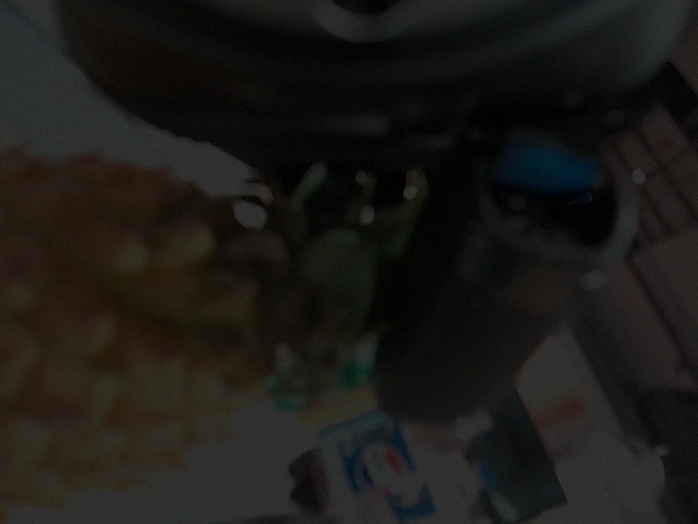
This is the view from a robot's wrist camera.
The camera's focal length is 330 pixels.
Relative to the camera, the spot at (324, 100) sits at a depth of forty-nine millimetres.
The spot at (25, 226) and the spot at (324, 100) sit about seventy-five millimetres from each other.
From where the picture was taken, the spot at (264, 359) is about eighty-seven millimetres away.
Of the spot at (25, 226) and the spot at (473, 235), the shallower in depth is the spot at (473, 235).
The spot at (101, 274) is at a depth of seventy-five millimetres.
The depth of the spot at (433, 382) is eighty-seven millimetres.
